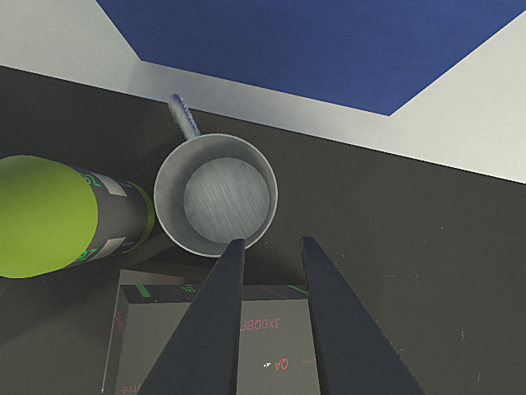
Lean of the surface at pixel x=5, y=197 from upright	29 deg
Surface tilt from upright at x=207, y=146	1 deg
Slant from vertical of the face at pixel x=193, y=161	3 deg
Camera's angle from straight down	4 deg
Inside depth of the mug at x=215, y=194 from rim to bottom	0.06 m
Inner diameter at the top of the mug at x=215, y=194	0.07 m
